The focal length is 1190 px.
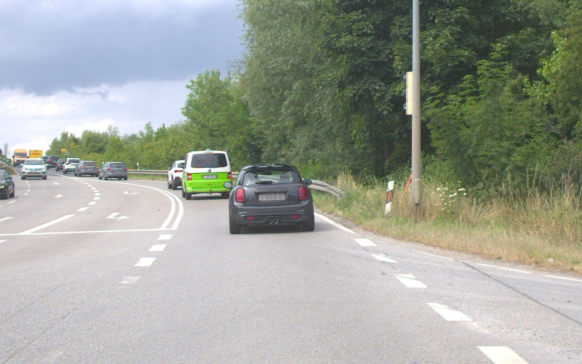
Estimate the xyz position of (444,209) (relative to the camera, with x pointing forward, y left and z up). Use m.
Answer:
(23.15, -3.00, -0.54)

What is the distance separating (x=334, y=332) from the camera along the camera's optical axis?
34.8 feet

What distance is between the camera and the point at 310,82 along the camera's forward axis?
150 ft

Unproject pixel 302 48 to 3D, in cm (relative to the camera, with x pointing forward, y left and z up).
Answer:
(4487, -42, 501)

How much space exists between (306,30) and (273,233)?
2162cm

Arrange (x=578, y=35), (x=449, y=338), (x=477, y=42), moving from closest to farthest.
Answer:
(x=449, y=338) < (x=578, y=35) < (x=477, y=42)

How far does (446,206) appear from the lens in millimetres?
23168

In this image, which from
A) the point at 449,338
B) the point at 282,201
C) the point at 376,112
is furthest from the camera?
the point at 376,112

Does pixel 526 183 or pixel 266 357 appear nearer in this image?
pixel 266 357

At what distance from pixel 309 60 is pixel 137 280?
1279 inches

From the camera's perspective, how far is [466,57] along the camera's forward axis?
113 ft

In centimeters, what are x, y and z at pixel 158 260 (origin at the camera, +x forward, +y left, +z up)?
(1807, 202, -118)

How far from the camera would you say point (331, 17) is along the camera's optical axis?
3960 cm

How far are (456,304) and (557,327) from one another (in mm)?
1952

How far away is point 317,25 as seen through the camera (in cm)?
4197

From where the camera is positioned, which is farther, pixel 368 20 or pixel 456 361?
pixel 368 20

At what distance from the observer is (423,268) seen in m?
16.6

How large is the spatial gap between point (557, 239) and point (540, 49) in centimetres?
1557

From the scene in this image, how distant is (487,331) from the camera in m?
10.6

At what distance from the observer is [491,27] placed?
121 feet

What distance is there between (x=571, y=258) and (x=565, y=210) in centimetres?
412

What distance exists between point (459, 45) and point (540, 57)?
2.60 metres

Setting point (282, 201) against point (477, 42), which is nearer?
point (282, 201)
